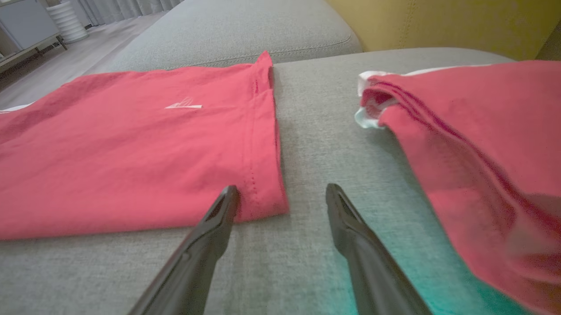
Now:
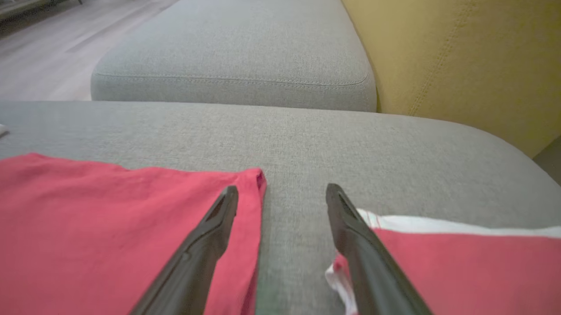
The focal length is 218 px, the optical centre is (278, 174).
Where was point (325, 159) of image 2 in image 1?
[331, 75]
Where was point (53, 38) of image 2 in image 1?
[47, 83]
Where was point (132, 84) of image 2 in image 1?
hidden
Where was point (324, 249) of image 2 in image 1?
[348, 118]
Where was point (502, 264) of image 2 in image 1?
[492, 69]
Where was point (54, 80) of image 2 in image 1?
hidden
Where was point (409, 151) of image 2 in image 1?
[402, 62]
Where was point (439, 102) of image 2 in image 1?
[420, 39]
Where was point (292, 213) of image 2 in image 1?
[314, 106]
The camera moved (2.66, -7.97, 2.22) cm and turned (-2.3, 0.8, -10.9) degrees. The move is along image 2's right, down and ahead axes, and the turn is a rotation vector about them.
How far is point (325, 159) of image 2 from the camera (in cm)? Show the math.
Same point in image 1: (331, 75)
Lens distortion: small
Corrected for the turn = (331, 75) rotated by (2.3, -0.8, 10.9) degrees = (348, 77)
Disparity in y = 77 - 159 = -82 px
Pixels from centre = 77 - 174 = -97 px
Depth = (focal length × move down - pixels from centre × move ahead) / disparity = (218 × (-7.97) - (-97) × 2.22) / (-82) = (-1737.46 - (-215.34)) / (-82) = -1522.12 / (-82) = 18.6 cm
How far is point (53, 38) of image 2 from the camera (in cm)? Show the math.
Same point in image 1: (47, 83)
Lens distortion: too large to triangulate
Estimated depth ≈ 140.8 cm
